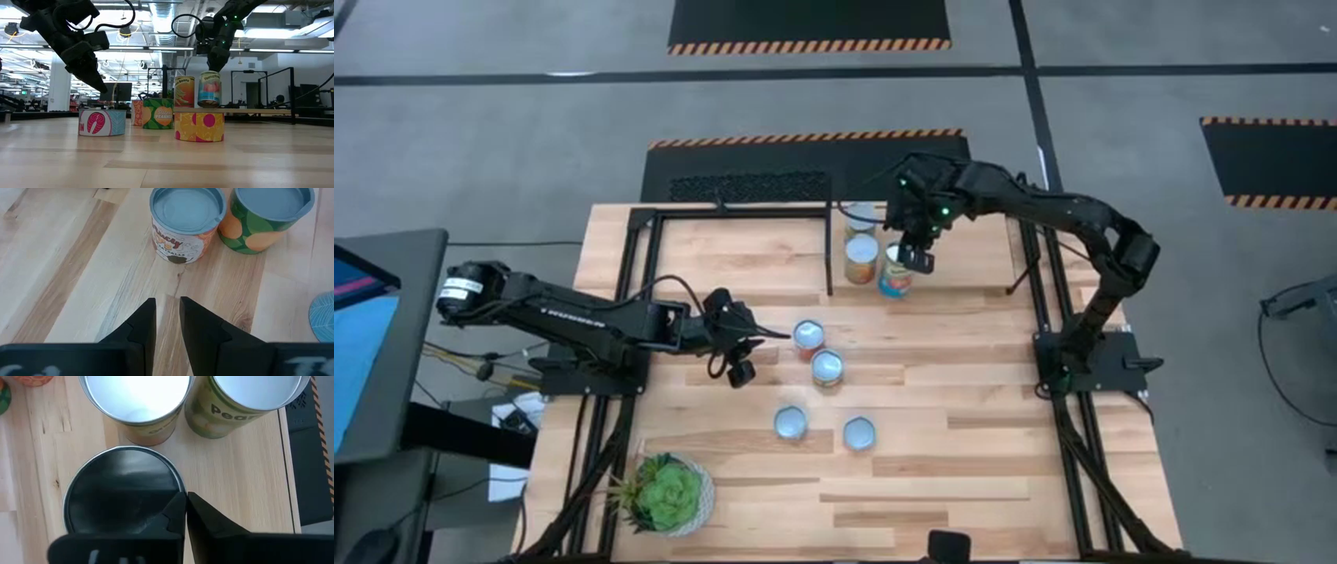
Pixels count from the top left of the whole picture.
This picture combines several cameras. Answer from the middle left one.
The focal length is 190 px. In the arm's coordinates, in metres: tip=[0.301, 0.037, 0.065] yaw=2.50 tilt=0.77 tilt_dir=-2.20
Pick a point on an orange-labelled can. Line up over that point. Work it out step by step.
Orange-labelled can: at (186, 218)
Going straight down, the gripper lands at: (162, 325)
Error right in the picture ≈ 0.021 m
Error up in the picture ≈ 0.082 m
Picture right, in the arm's axes = (cos(yaw), sin(yaw)) = (cos(2.50), sin(2.50)) = (-0.801, 0.598)
Picture up, in the arm's axes = (-sin(yaw), cos(yaw)) = (-0.598, -0.801)
Move = error right * picture right + error up * picture up = 0.021 * (-0.801, 0.598) + 0.082 * (-0.598, -0.801) = (-0.066, -0.053) m
Target = tip + move = (0.301, 0.037) + (-0.066, -0.053) = (0.235, -0.016) m
Distance to move = sqrt((-0.066)^2 + (-0.053)^2) = 0.085 m
Already lined up (within 0.02 m)? 0.085 >= 0.02, so no
